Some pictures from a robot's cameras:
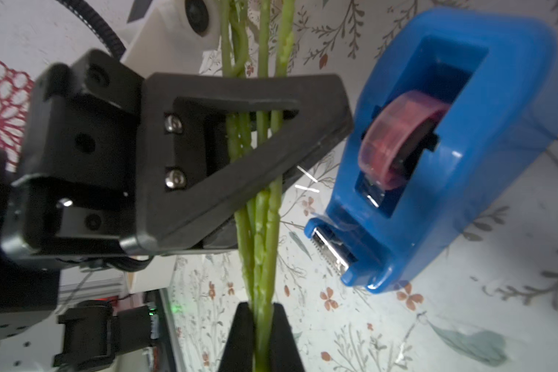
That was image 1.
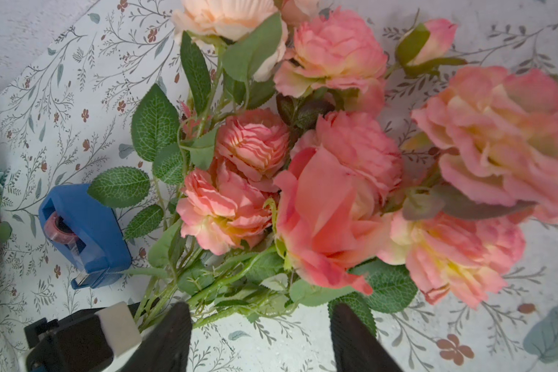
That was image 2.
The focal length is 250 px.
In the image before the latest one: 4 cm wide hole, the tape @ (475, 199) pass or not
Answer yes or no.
no

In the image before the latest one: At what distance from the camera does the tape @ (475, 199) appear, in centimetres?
9.7 cm

